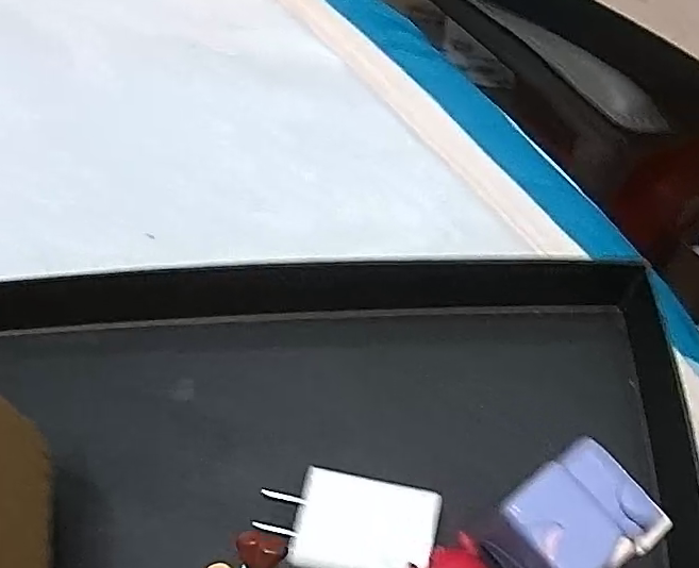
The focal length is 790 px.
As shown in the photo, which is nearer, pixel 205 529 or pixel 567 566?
pixel 567 566

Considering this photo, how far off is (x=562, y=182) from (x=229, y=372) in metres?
0.187

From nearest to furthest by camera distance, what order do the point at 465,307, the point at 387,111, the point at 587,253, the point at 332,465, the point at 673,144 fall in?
the point at 332,465
the point at 465,307
the point at 587,253
the point at 387,111
the point at 673,144

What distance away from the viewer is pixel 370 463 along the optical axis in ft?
0.940

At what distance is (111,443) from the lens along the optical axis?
0.288 metres

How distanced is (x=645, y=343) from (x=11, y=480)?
24.0 centimetres

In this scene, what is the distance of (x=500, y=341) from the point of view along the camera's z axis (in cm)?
31.7

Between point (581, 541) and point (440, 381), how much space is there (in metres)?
0.093

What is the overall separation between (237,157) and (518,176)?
13.4 cm

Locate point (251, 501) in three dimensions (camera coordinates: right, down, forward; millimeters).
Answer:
(-35, 78, 277)

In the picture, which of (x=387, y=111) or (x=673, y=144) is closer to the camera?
(x=387, y=111)

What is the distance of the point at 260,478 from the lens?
282 millimetres

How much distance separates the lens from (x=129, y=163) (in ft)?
1.244

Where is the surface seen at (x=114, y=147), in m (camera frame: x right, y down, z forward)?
(-0.116, -0.071, 0.386)

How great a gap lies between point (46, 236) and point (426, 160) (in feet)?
0.598

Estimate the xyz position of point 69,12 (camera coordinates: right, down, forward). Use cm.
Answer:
(-16.7, -17.4, 45.4)

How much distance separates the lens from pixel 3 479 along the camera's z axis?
21.7cm

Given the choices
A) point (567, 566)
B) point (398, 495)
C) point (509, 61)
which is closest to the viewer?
point (567, 566)

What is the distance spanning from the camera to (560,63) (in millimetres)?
454

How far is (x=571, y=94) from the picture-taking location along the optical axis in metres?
0.454

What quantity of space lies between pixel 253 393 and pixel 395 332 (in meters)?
0.061

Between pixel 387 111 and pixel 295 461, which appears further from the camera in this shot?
pixel 387 111

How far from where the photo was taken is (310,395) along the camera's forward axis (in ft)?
0.987
